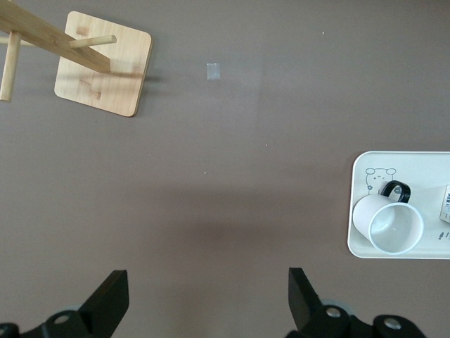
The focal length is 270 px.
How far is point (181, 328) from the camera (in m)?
0.596
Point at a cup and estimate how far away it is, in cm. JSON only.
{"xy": [391, 223], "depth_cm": 53.2}
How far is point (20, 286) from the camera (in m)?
0.589
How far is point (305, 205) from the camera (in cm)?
55.0
